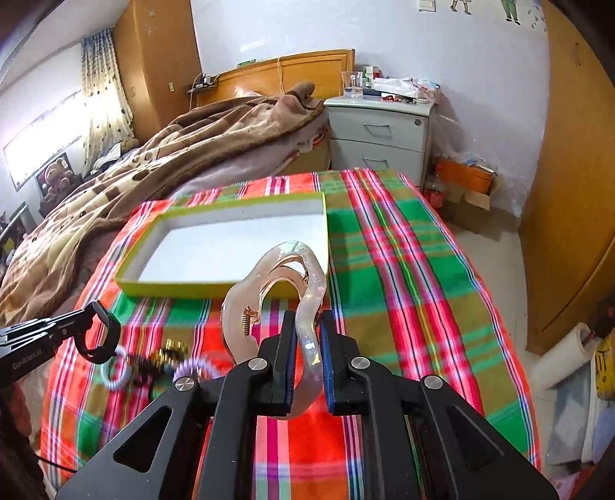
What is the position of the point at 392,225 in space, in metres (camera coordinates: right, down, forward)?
(0.113, -0.042, 0.293)

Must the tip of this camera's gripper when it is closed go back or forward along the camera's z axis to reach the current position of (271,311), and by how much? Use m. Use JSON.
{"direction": "forward", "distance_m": 0.095}

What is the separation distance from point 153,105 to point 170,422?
2.184m

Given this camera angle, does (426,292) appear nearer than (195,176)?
Yes

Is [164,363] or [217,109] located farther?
[217,109]

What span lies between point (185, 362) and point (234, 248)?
157mm

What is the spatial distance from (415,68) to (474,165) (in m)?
0.576

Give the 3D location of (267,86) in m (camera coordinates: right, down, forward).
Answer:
(-0.249, -1.108, 1.221)

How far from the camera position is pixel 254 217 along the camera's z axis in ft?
1.108

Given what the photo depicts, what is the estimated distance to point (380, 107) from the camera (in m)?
0.676

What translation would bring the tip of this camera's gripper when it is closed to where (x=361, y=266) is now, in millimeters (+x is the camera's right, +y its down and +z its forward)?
(59, -28, 123)

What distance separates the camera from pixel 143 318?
0.748 feet

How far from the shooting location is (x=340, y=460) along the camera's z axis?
4.80 inches

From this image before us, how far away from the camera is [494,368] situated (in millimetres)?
145

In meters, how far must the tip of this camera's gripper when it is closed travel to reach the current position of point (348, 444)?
0.103

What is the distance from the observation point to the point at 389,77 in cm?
91.3

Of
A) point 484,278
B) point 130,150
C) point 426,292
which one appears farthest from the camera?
point 130,150

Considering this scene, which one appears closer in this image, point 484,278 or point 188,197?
point 188,197

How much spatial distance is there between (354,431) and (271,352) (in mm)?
115

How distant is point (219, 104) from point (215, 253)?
1.328 m

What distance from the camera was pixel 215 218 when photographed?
1.120 feet

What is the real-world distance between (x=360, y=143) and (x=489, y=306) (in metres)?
0.797

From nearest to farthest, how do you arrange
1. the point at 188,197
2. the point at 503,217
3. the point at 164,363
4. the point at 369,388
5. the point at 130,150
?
1. the point at 369,388
2. the point at 164,363
3. the point at 188,197
4. the point at 503,217
5. the point at 130,150

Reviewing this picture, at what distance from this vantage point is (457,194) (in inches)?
35.30

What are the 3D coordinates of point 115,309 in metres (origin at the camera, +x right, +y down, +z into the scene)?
(-0.257, 0.069, 0.238)

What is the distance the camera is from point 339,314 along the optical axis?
21.4 centimetres

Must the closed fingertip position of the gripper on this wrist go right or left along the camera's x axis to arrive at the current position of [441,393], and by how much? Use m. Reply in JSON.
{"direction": "right", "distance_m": 0.040}
